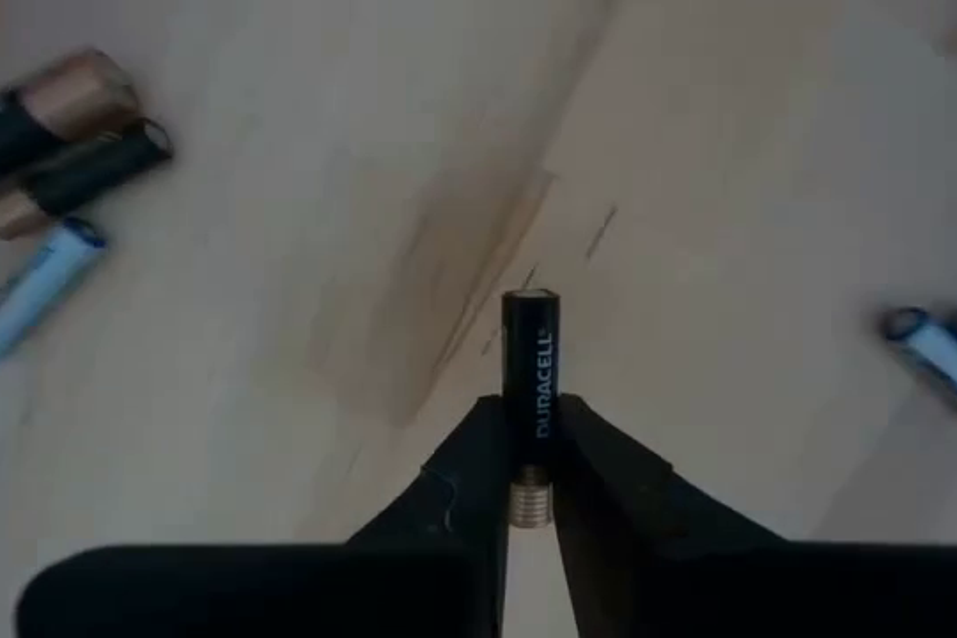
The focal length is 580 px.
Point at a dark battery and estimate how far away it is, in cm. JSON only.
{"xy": [105, 160], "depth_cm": 12.3}
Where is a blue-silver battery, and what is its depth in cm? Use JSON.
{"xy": [34, 289], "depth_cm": 12.7}
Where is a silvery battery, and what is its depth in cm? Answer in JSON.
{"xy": [917, 335], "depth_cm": 13.6}
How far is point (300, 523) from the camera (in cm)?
14.8
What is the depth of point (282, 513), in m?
0.147
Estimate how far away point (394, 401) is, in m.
0.143
